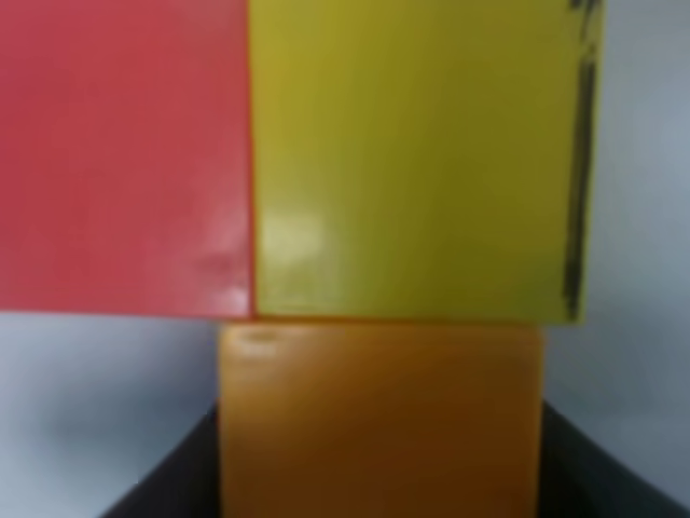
1. Distance of the orange block @ 380,416 relative to the yellow block @ 415,157?
A) 6 centimeters
B) 3 centimeters
C) 17 centimeters
D) 10 centimeters
B) 3 centimeters
2. At what distance from the camera does the red block @ 125,150 appear?
A) 14 centimeters
B) 7 centimeters
B) 7 centimeters
3. dist the point at 442,467 to the red block @ 125,150?
A) 5 centimeters
B) 2 centimeters
A) 5 centimeters
4. Tell me how far into the scene the yellow block @ 415,157 sits, measured from the camera.
A) 15 centimeters
B) 7 centimeters
B) 7 centimeters
5. From the camera's point of view, is the point at 122,205 or the point at 583,353 farther away?
A) the point at 583,353
B) the point at 122,205
A) the point at 583,353
6. What's the distance to the orange block @ 380,416 from the camera position?
A) 8 centimeters
B) 13 centimeters
A) 8 centimeters
7. How far does the point at 299,319 lie from the point of view of this shot?
A) 5 centimeters
B) 8 centimeters
B) 8 centimeters
